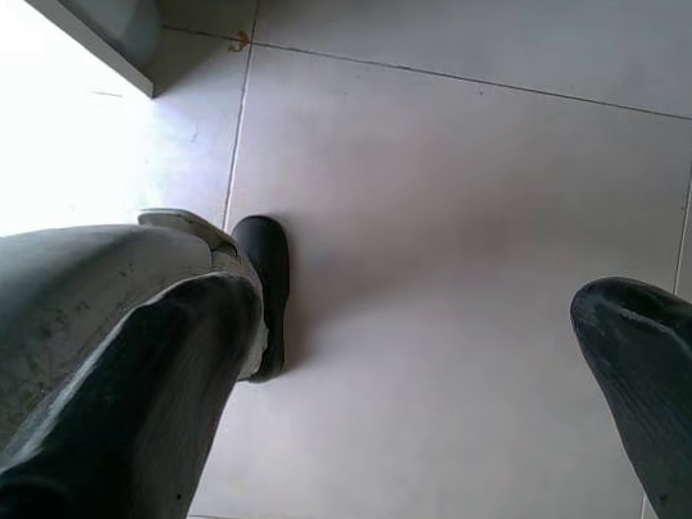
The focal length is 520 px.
(1) What depth would a depth sensor at the camera report for the spot at pixel (235,71)? I need it in inches.
Solution: 24 in.
(2) Quick one: depth of the spot at pixel (518,153)? I need it in inches.
Solution: 25 in.
(3) Give me the depth of the spot at pixel (387,285). I need it in inches.
Solution: 25 in.
(4) Can you tell how far the spot at pixel (464,206) is from the camera? I need it in inches.
Solution: 25 in.
(5) Quick one: depth of the spot at pixel (89,53)? I need it in inches.
Solution: 19 in.
(6) Give an estimate of the distance between the spot at pixel (675,192) and the spot at pixel (387,285). I need it in inches.
Solution: 15 in.
(7) Tell me the distance between the camera and the spot at pixel (551,140). I need it in inches.
Solution: 25 in.
